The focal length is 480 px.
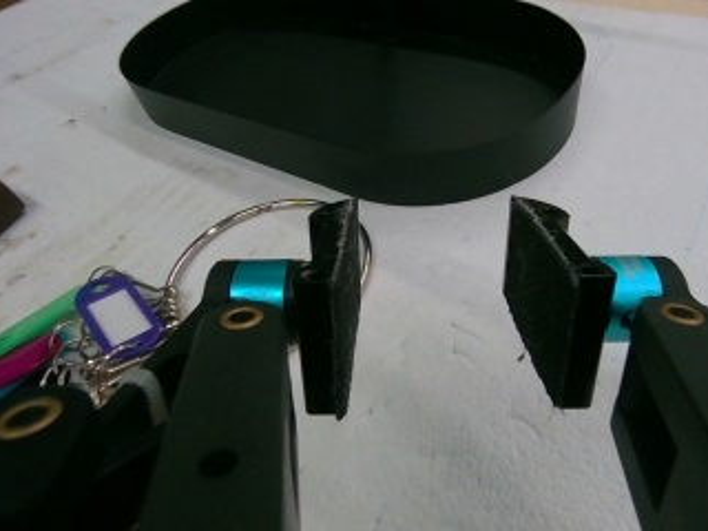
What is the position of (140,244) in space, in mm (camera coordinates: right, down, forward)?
(-102, -10, 239)

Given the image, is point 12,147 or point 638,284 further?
point 12,147

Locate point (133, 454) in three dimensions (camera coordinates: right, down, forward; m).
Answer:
(-0.028, 0.024, 0.063)

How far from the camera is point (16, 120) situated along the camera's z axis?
0.356 metres

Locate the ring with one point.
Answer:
(226, 226)

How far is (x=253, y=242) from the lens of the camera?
224 millimetres

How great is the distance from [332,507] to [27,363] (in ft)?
0.422

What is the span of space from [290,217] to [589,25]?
0.763 ft

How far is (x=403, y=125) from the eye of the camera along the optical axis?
0.855ft

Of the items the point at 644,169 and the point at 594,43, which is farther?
the point at 594,43

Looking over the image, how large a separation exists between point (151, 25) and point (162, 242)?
0.195 meters

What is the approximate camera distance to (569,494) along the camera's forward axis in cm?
13.0

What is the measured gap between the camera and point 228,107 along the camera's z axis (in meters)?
0.309

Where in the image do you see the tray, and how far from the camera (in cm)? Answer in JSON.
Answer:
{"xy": [370, 167], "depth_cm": 20.8}

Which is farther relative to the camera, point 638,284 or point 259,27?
point 259,27

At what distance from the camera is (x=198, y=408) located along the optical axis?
0.061 metres

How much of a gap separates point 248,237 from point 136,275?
5.3 cm

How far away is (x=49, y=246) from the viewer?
0.252m

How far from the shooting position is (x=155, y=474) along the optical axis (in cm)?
5.2
